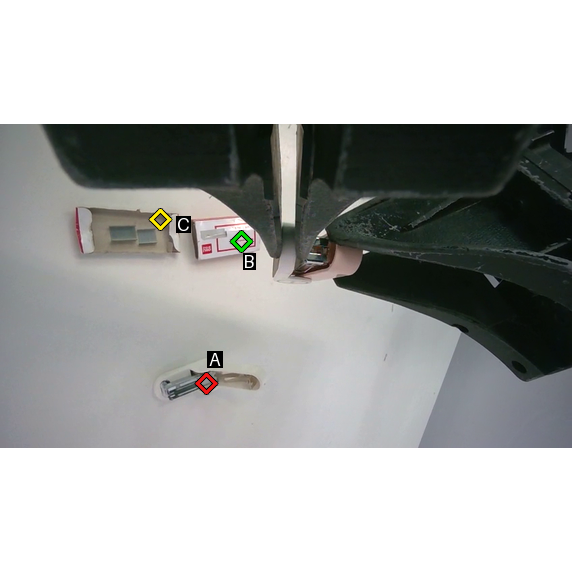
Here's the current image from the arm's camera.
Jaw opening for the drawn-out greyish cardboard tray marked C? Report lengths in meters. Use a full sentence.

The width across the drawn-out greyish cardboard tray marked C works out to 0.038 meters.

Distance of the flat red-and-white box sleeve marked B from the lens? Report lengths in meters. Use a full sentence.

The flat red-and-white box sleeve marked B appears at a camera distance of 0.299 meters.

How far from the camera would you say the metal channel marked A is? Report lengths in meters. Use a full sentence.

From the look of it, the metal channel marked A is 0.305 meters from the camera.

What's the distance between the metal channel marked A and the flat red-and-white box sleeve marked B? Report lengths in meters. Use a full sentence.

In the real scene, the metal channel marked A and the flat red-and-white box sleeve marked B are separated by 0.153 meters, point to point.

